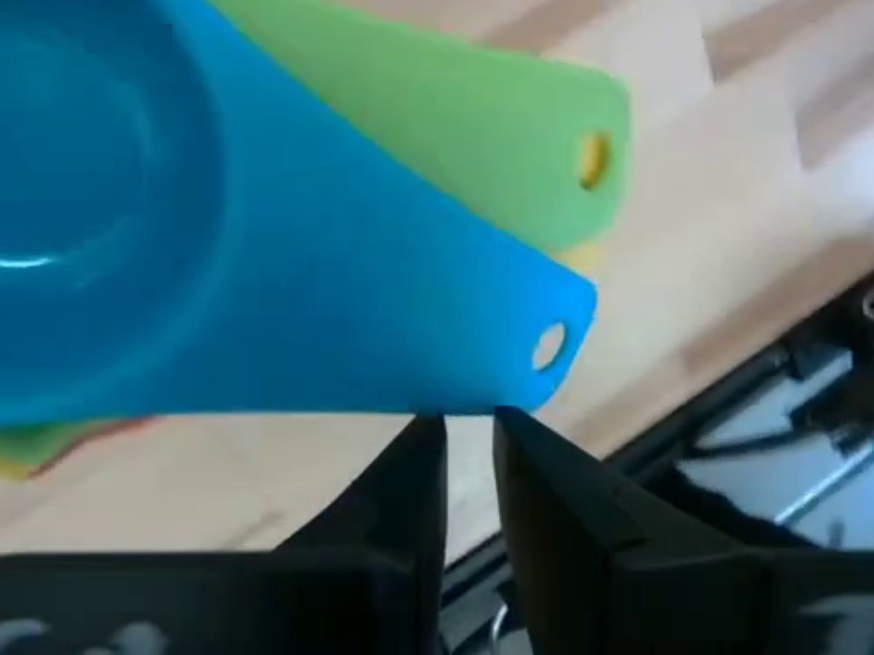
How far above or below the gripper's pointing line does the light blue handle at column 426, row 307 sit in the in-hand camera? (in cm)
It's 2cm up.
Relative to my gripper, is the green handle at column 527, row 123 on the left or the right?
That's right.
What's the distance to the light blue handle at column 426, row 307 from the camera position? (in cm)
It's roughly 11cm from the lens.
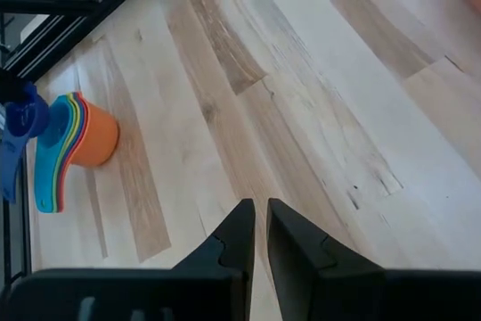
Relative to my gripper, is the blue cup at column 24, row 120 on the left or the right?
That's left.
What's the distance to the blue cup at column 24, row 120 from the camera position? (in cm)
It's roughly 31cm from the lens.
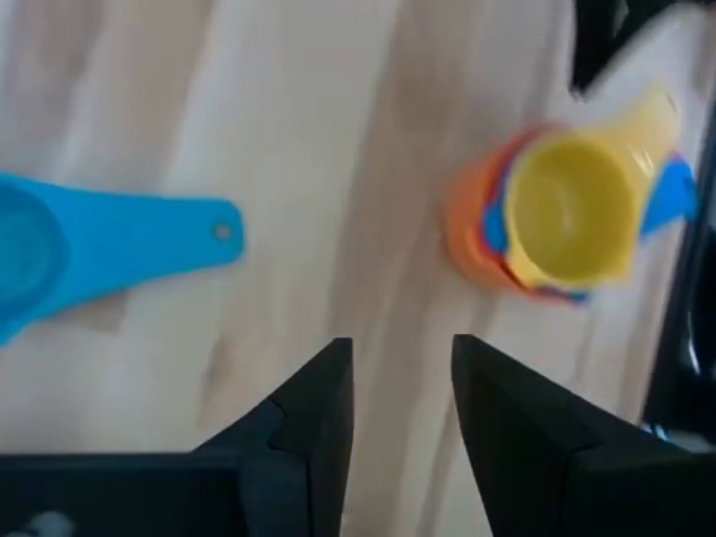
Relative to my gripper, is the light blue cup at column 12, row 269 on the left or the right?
That's left.
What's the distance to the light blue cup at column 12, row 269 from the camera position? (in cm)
It's roughly 20cm from the lens.
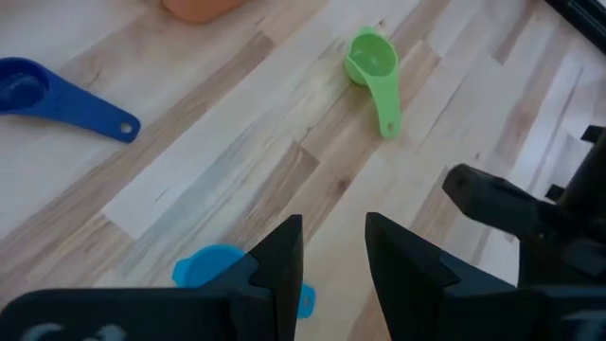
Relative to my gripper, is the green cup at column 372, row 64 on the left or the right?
That's right.
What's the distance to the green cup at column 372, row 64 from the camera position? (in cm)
It's roughly 41cm from the lens.
